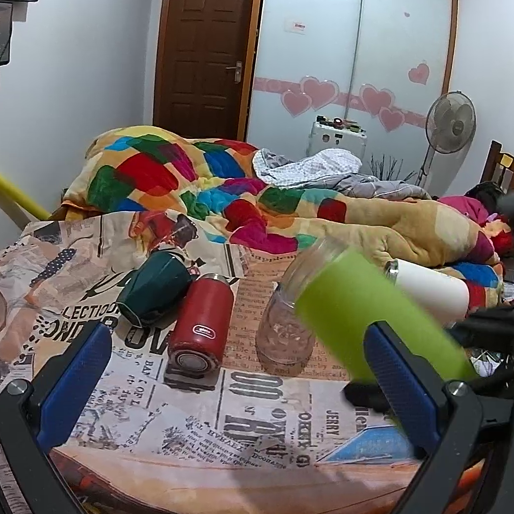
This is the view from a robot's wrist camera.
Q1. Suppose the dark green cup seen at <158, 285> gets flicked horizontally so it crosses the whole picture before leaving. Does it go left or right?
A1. right

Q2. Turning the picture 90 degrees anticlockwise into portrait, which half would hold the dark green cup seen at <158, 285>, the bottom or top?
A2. bottom

